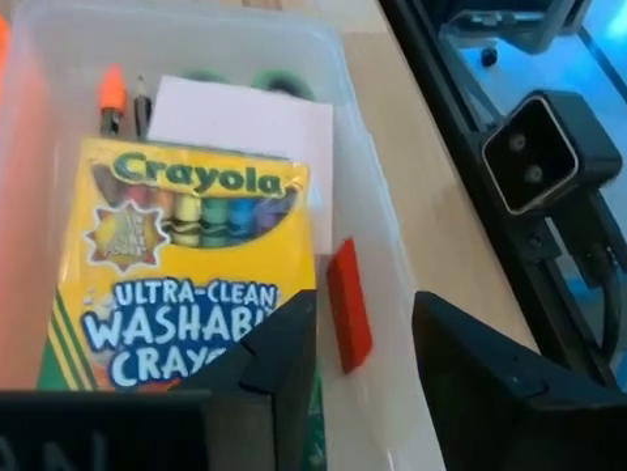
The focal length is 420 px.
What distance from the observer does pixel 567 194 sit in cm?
17.7

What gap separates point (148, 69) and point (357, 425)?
0.599ft

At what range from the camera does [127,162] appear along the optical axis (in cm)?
12.8

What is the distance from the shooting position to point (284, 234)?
0.440 feet

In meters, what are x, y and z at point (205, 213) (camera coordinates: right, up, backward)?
(-0.032, 0.006, -0.129)

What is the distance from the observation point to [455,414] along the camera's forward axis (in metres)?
0.078

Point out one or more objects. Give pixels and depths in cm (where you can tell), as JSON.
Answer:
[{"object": "crayon box", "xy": [187, 262], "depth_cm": 12.1}, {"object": "clear plastic box", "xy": [357, 224]}, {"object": "small red block", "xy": [350, 302], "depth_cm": 15.6}]

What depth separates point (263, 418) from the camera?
0.183 ft

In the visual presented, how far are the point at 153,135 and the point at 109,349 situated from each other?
9.3cm

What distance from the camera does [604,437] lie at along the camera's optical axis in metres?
0.041

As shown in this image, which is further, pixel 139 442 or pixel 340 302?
pixel 340 302

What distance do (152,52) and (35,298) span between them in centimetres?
11.9

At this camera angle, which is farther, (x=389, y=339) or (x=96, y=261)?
(x=389, y=339)

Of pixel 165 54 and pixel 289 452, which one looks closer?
pixel 289 452

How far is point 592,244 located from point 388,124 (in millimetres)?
118

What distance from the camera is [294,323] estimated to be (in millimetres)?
84

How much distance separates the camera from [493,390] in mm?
63

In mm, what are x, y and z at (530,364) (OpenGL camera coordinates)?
(34, -20, -65)
